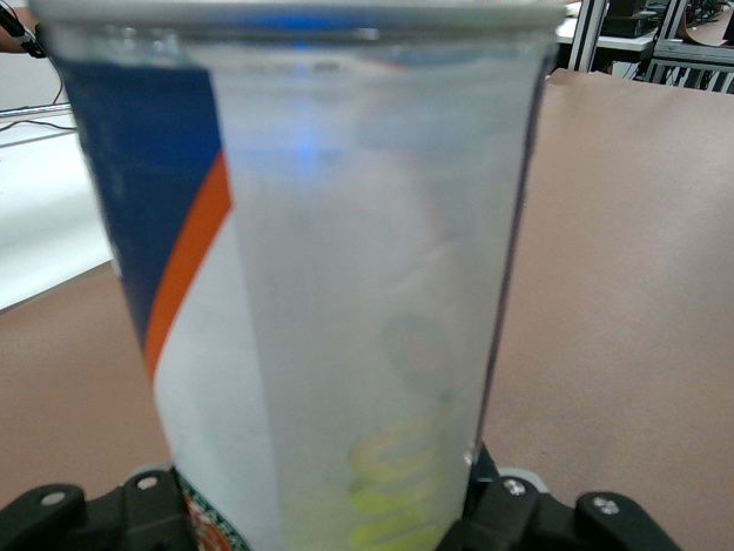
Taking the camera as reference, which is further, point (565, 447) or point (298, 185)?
point (565, 447)

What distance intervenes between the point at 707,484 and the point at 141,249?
11.60 inches

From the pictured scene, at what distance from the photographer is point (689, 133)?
68.3 centimetres

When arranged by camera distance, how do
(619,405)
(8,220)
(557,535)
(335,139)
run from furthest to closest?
(8,220)
(619,405)
(557,535)
(335,139)

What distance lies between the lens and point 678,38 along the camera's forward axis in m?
1.40

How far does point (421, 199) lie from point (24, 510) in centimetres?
9.6

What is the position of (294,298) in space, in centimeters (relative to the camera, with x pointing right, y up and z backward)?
(-1.1, -0.3, -6.8)

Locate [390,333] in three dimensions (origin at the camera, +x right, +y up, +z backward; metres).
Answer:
(0.004, -0.009, -0.073)

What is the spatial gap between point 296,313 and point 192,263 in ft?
0.06

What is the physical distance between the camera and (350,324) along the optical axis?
0.07m

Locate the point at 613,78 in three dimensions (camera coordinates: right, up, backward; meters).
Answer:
(0.539, 0.431, -0.983)

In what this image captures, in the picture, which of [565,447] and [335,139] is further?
[565,447]

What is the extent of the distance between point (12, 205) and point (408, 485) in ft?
2.05

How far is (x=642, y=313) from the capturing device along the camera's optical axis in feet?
1.15

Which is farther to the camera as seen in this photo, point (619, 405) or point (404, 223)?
point (619, 405)

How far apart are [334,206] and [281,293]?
1.5cm

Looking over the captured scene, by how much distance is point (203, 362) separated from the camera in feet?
0.25

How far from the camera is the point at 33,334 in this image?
34.3cm

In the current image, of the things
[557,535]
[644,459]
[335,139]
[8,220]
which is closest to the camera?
[335,139]

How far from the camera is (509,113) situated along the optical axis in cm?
6.8

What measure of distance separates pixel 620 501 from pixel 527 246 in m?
0.36

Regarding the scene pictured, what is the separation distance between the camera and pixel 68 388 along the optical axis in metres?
0.30

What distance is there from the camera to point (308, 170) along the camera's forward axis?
2.38 inches
